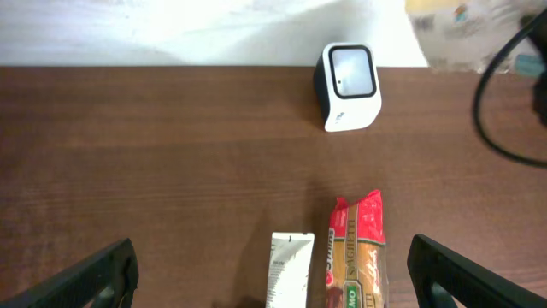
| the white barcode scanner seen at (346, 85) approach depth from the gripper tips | 37.4 cm |
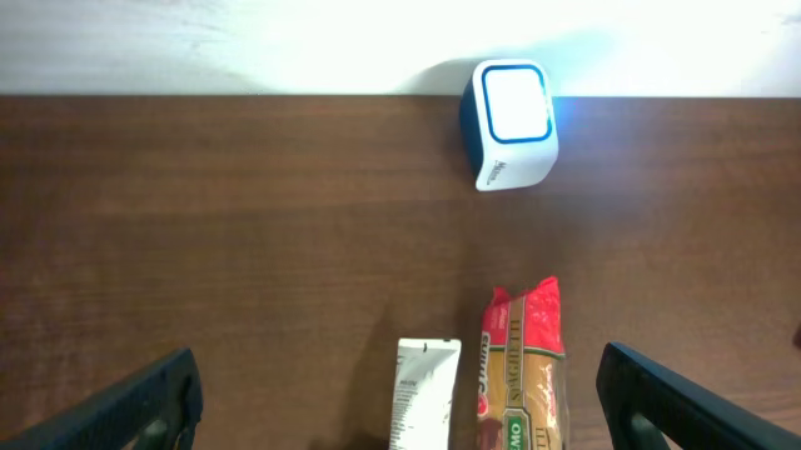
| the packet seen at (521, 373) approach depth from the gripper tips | 18.6 cm |
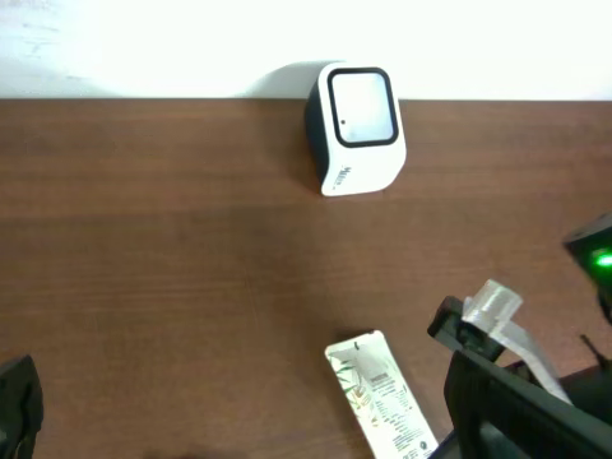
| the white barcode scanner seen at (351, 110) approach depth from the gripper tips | 38.5 cm |
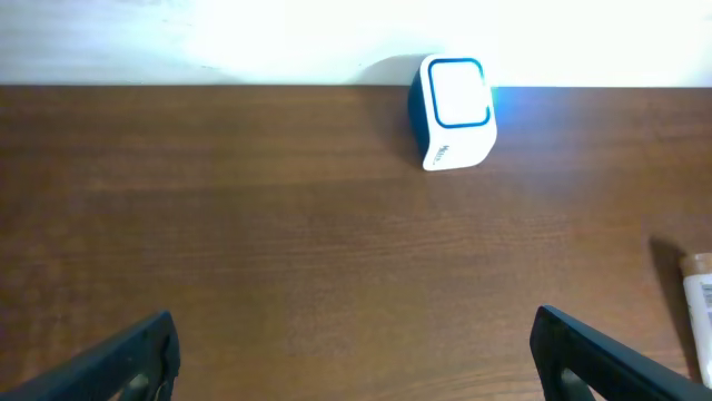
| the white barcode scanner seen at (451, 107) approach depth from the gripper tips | 37.7 cm |
